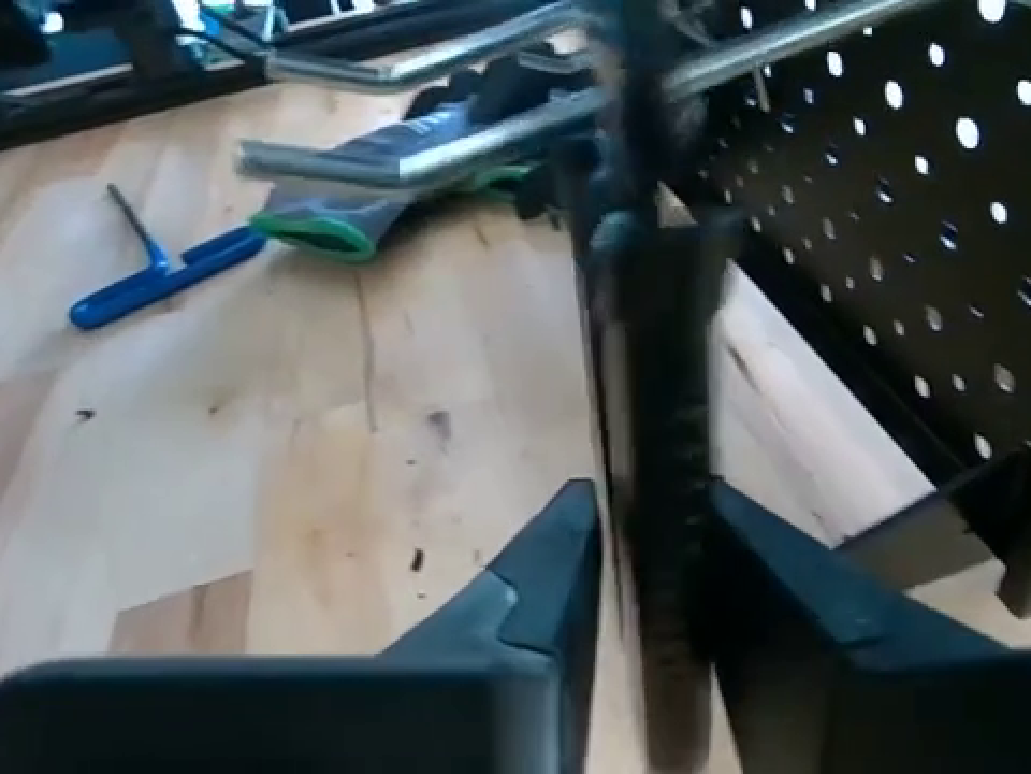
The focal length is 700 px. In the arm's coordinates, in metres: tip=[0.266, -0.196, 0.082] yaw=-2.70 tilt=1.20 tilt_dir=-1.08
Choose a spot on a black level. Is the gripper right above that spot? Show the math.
Black level: at (641, 431)
Spot straight below the gripper: (651, 508)
Error right in the picture ~ -0.001 m
Error up in the picture ~ -0.016 m (as if seen from straight overhead; perspective puts the point's pixel above the landing spot)
Picture right, in the arm's axes = (cos(yaw), sin(yaw)) = (cos(-2.70), sin(-2.70)) = (-0.904, -0.427)
Picture up, in the arm's axes = (-sin(yaw), cos(yaw)) = (0.427, -0.904)
Move = error right * picture right + error up * picture up = -0.001 * (-0.904, -0.427) + (-0.016) * (0.427, -0.904) = (-0.006, 0.015) m
New position = tip + move = (0.266, -0.196) + (-0.006, 0.015) = (0.260, -0.181) m
Distance to move = sqrt((-0.006)**2 + 0.015**2) = 0.016 m
Lined up (within 0.02 m)? 0.016 < 0.02, so yes
